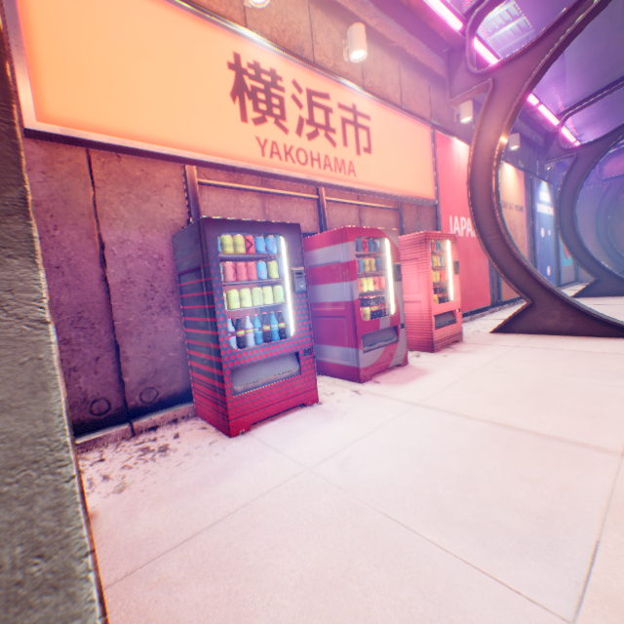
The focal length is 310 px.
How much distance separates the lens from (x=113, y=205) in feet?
10.6

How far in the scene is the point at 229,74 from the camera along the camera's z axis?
3.75 meters

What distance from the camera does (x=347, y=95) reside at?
16.7ft

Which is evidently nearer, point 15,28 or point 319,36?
point 15,28

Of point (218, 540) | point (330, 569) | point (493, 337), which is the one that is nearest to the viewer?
point (330, 569)

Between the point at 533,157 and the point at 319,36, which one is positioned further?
the point at 533,157

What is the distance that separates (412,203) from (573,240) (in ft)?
26.3

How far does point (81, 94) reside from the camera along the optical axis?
2822mm

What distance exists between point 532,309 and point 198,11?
6.88m

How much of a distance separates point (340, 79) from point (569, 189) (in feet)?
32.5

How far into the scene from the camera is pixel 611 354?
4.24m

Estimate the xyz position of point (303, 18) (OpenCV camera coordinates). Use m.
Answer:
(-0.13, -4.53, 4.81)

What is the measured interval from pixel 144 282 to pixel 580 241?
13208 millimetres

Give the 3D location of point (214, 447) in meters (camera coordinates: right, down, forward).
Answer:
(-0.87, 1.20, 2.78)

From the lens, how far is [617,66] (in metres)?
15.4

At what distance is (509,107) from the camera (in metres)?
5.74

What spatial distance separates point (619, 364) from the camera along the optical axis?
151 inches

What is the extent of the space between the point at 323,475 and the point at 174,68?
4.22 meters

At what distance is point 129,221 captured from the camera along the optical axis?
3322 mm

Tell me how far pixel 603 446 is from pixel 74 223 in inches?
188

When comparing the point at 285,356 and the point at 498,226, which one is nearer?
the point at 285,356

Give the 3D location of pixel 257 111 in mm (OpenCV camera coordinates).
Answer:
(-694, -2569, 4000)

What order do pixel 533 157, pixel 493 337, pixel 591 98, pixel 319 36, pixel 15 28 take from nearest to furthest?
pixel 15 28, pixel 319 36, pixel 493 337, pixel 591 98, pixel 533 157
